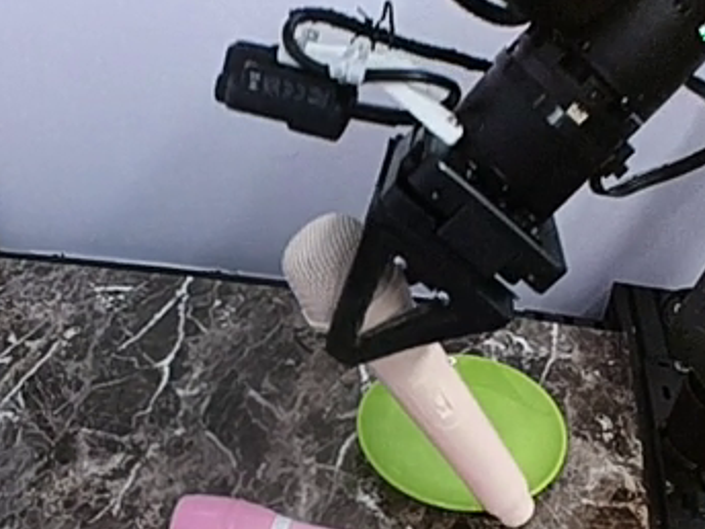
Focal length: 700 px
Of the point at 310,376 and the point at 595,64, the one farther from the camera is the point at 310,376.
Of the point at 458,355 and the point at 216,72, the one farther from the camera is the point at 216,72.
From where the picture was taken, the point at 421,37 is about 58 cm away.
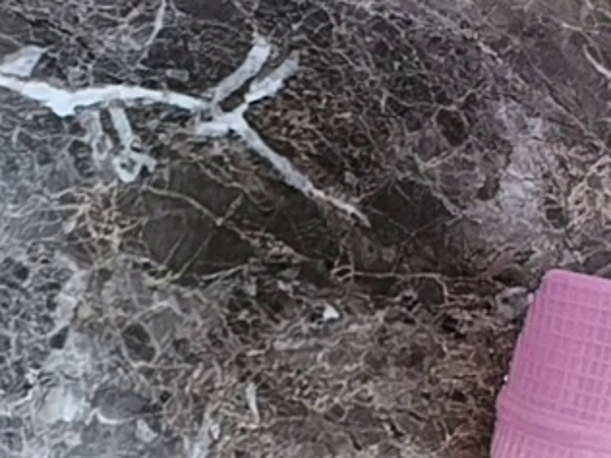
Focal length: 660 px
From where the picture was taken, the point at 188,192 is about 17 cm away.
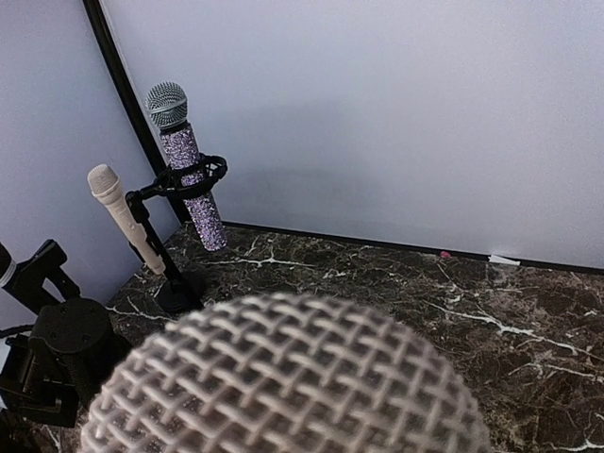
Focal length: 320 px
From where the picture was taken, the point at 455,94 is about 42 cm away.
